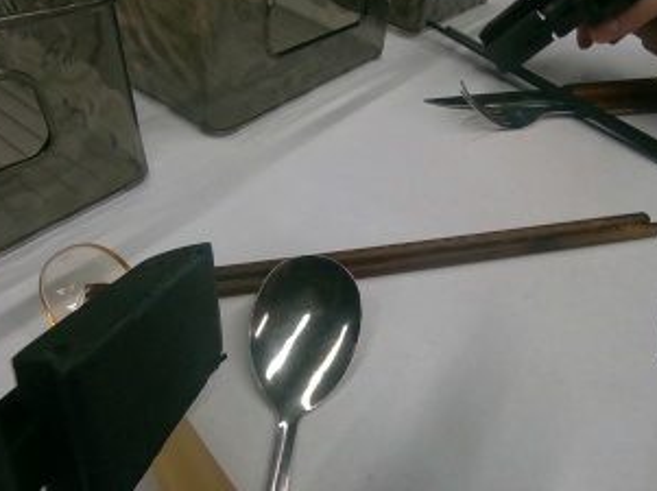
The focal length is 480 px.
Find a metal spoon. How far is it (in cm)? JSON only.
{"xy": [308, 308], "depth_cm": 15.6}
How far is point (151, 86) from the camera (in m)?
0.238
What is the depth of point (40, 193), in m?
0.166
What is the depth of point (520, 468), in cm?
14.9
